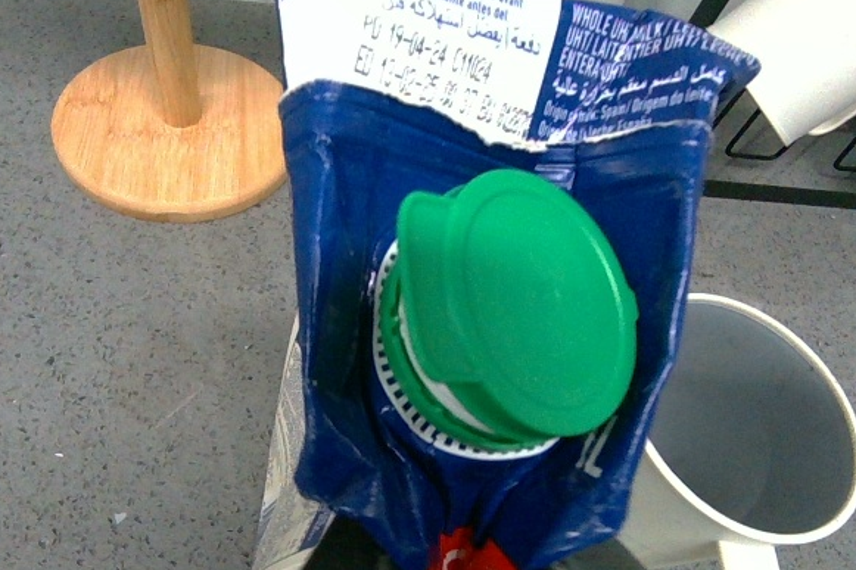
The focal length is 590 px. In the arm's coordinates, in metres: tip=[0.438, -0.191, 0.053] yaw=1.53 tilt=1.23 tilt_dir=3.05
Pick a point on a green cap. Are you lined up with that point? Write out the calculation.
Green cap: at (509, 311)
Spot straight below the gripper: (448, 441)
Offset right in the picture ~ -0.006 m (measured in the arm's xy plane; from this camera angle, the point appears right of the landing spot)
Offset up in the picture ~ -0.013 m (measured in the arm's xy plane; from this camera angle, the point appears above the landing spot)
Picture right, in the arm's axes = (cos(yaw), sin(yaw)) = (cos(1.53), sin(1.53)) = (0.041, 0.999)
Picture up, in the arm's axes = (-sin(yaw), cos(yaw)) = (-0.999, 0.041)
Move = offset right * picture right + offset up * picture up = -0.006 * (0.041, 0.999) + (-0.013) * (-0.999, 0.041) = (0.013, -0.007) m
Goal = tip + move = (0.438, -0.191) + (0.013, -0.007) = (0.451, -0.198) m
Length of the move = sqrt(0.013**2 + (-0.007)**2) = 0.015 m
Lined up (within 0.02 m)? 0.015 < 0.02, so yes
